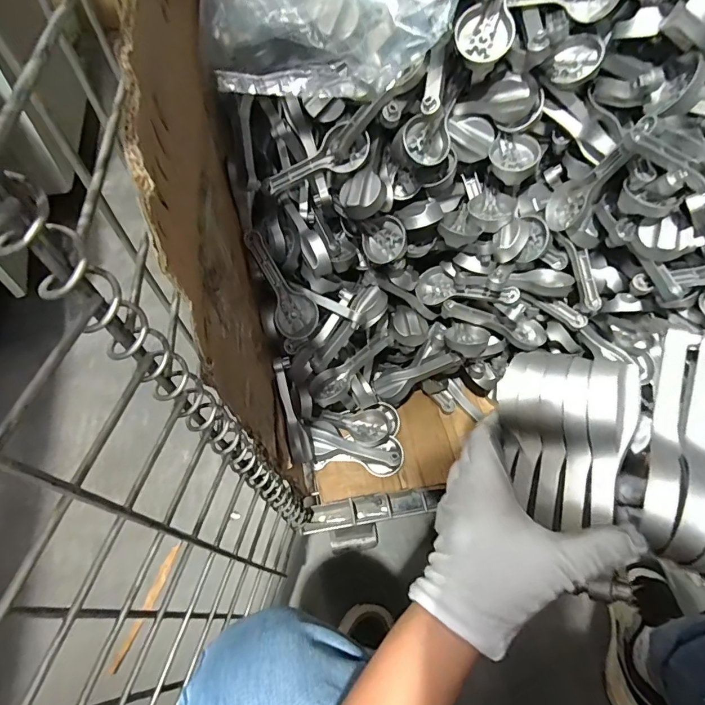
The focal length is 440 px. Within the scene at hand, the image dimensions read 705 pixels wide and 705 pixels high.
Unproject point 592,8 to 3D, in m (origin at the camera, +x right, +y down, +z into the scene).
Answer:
(0.251, -0.360, 0.464)

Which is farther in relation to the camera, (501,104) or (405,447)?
(405,447)

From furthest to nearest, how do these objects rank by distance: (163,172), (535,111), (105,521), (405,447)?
(105,521) → (405,447) → (535,111) → (163,172)

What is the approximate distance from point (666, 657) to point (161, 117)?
0.655 meters

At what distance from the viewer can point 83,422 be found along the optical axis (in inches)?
30.17

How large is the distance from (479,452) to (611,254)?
408 millimetres

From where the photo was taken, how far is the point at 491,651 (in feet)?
0.735

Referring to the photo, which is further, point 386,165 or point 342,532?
point 342,532

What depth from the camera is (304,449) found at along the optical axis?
56.4cm

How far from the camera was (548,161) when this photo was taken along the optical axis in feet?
1.971

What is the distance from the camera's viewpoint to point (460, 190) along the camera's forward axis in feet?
1.947

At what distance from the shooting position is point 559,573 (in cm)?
22.6

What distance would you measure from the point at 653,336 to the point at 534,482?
41.9cm

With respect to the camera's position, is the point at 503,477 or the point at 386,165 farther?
the point at 386,165

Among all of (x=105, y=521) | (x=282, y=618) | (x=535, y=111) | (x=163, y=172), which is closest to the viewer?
(x=163, y=172)

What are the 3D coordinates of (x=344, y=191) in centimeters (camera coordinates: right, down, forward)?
(-0.9, -19.0, 52.5)

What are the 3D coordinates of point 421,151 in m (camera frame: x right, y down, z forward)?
(0.082, -0.239, 0.525)

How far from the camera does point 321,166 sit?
1.734ft

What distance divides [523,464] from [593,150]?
39.8 centimetres

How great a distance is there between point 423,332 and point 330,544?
0.356 meters

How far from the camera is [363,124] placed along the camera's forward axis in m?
0.505

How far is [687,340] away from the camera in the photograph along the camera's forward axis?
0.911 ft

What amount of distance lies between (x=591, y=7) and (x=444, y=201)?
24.2cm
